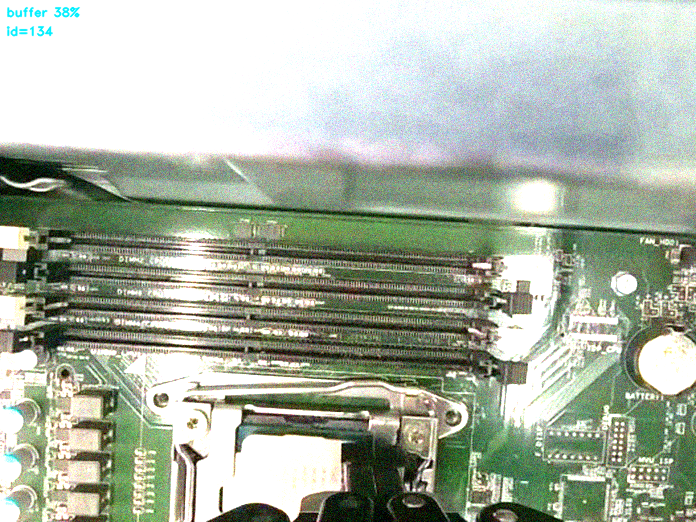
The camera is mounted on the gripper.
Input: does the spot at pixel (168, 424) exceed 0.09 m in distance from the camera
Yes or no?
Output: Yes.
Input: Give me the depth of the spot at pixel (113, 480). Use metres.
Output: 0.170 m.
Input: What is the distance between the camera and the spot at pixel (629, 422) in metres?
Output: 0.173 m.
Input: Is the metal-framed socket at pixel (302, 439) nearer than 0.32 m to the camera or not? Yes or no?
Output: Yes.
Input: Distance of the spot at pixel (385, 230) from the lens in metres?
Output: 0.168 m.
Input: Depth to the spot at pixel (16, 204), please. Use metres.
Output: 0.168 m.
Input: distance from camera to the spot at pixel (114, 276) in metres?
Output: 0.168 m.
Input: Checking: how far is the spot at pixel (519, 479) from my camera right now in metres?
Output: 0.173 m.
